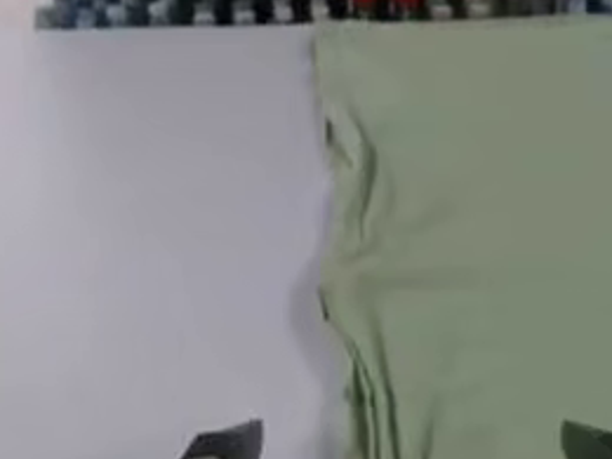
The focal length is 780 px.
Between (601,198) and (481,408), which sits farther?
(601,198)

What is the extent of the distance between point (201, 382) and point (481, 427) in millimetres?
101

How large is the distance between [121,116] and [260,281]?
203mm

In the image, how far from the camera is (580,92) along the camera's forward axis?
1.590ft

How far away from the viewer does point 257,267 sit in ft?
1.122

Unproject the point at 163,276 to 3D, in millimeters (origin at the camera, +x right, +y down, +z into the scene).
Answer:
(-61, 21, 340)

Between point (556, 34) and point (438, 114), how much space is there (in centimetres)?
17.2

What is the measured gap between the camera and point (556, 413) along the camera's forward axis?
253 mm

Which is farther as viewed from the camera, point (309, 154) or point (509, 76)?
point (509, 76)

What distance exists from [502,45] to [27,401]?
0.417m

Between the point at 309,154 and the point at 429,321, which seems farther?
the point at 309,154

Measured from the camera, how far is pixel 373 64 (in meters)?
0.539

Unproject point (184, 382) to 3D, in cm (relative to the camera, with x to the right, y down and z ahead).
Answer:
(-4.3, 5.5, 28.2)

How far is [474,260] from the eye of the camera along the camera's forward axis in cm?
33.5

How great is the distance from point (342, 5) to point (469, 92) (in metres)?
1.046

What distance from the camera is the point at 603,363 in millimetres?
273

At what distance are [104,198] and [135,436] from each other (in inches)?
6.65

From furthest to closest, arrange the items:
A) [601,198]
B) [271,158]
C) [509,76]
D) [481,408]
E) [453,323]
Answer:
1. [509,76]
2. [271,158]
3. [601,198]
4. [453,323]
5. [481,408]

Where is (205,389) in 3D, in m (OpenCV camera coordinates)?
(-0.035, 0.057, 0.278)

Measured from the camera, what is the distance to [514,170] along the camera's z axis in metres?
0.404

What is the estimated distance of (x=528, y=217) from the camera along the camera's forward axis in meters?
0.362

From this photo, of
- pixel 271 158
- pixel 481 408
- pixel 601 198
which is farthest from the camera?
pixel 271 158

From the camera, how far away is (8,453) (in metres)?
0.258
